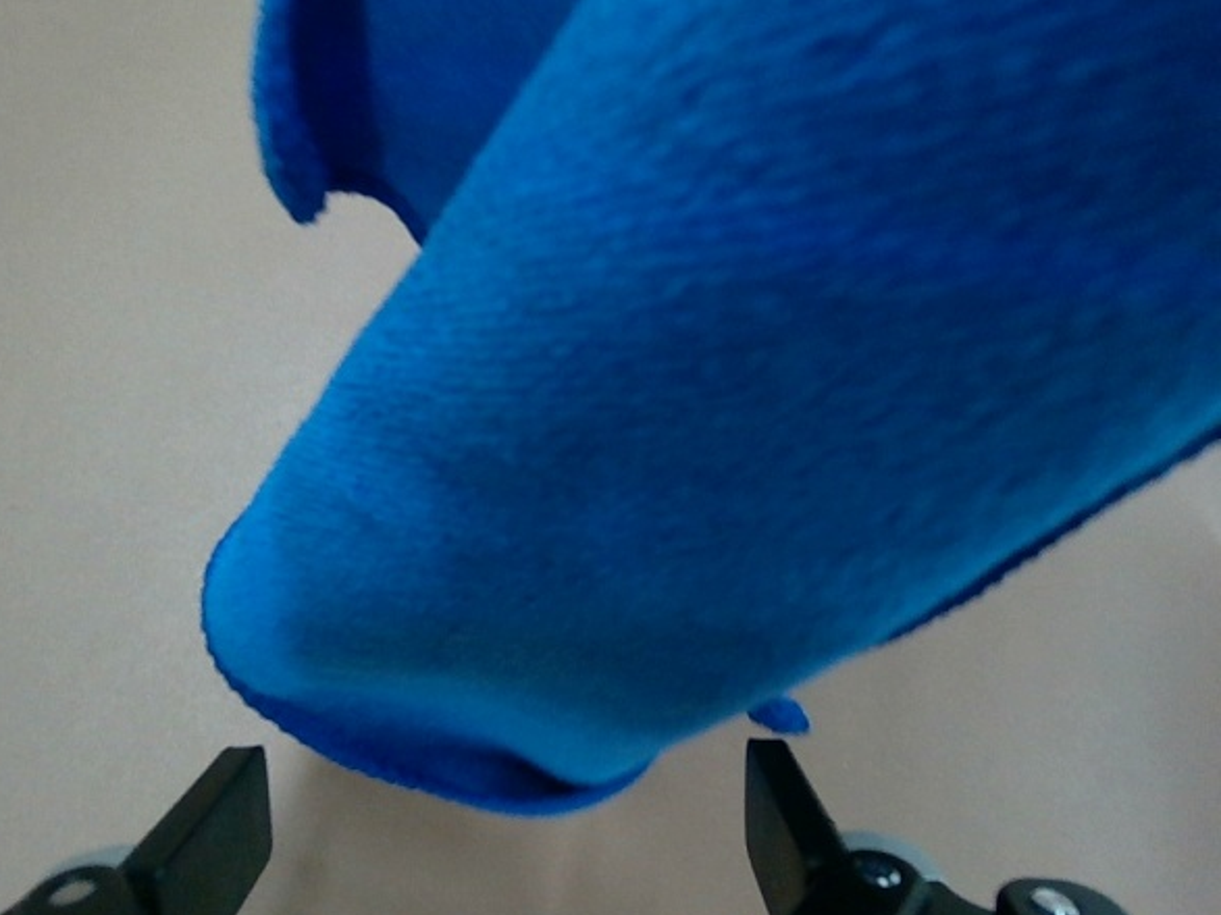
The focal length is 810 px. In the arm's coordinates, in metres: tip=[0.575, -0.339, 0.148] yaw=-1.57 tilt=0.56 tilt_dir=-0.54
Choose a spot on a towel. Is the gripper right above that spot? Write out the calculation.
Towel: pixel (808, 298)
Going straight down, the gripper lands at: (511, 758)
Error right in the picture ≈ 0.000 m
Error up in the picture ≈ 0.037 m
Picture right, in the arm's axes = (cos(yaw), sin(yaw)) = (cos(-1.57), sin(-1.57)) = (0.001, -1.000)
Picture up, in the arm's axes = (-sin(yaw), cos(yaw)) = (1.000, 0.001)
Move = error right × picture right + error up × picture up = 0.000 × (0.001, -1.000) + 0.037 × (1.000, 0.001) = (0.037, 0.000) m
Target = tip + move = (0.575, -0.339) + (0.037, 0.000) = (0.612, -0.339) m
Distance to move = √(0.037² + 0.000²) = 0.037 m
Lined up (within 0.02 m)? 0.037 ≥ 0.02, so no
